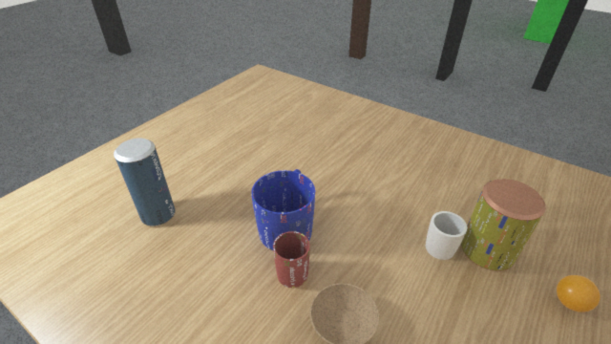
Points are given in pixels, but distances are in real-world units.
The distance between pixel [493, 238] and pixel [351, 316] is 21 cm.
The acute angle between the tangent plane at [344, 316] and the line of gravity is 90 degrees.
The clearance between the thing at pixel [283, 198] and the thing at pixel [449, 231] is 16 cm.
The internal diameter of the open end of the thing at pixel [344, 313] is 8 cm.
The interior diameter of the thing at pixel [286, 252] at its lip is 4 cm.
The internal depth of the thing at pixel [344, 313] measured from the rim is 2 cm.
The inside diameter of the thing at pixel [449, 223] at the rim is 4 cm.
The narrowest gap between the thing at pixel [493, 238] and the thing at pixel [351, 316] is 17 cm.
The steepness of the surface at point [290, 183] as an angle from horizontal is 88 degrees.
